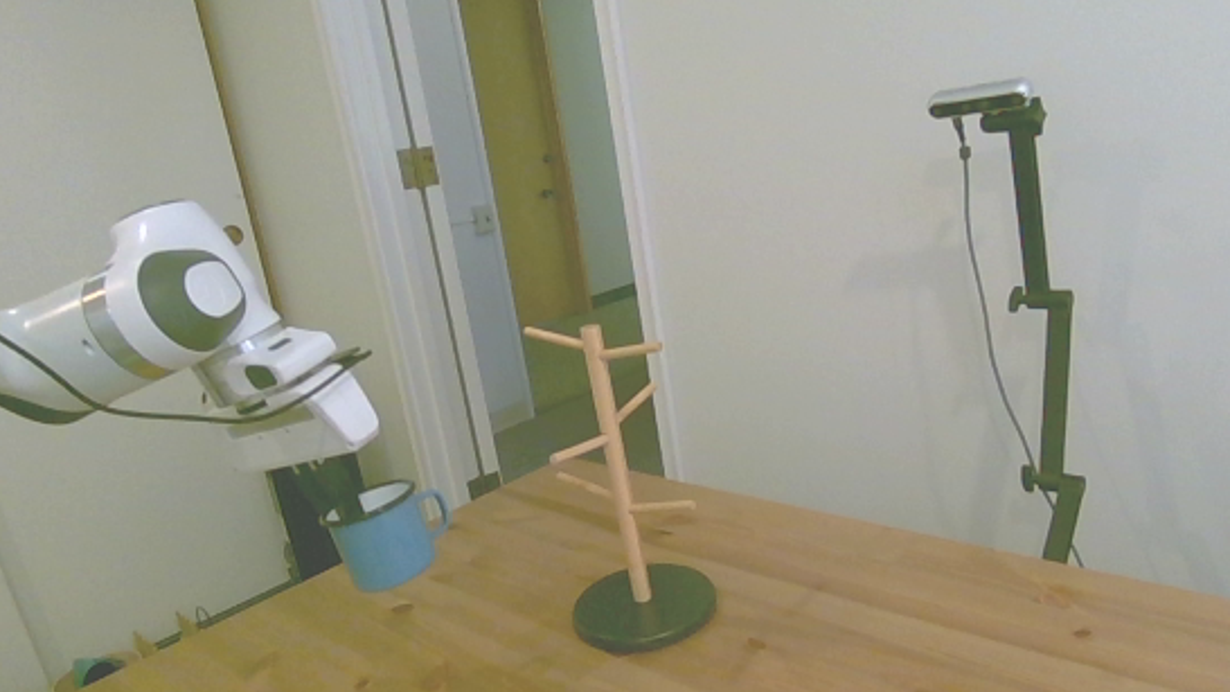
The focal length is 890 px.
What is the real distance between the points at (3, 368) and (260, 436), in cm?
21.7
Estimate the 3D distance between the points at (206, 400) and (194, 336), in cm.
21.5
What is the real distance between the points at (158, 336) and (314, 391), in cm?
12.8
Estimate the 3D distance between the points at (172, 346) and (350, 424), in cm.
15.5
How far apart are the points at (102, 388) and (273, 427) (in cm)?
15.2
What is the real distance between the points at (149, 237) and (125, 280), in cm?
6.3
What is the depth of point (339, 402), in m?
0.777
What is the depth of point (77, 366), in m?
0.675
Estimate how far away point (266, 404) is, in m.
0.801
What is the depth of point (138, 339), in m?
0.670
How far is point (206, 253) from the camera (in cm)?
72.7
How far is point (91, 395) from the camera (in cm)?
69.6
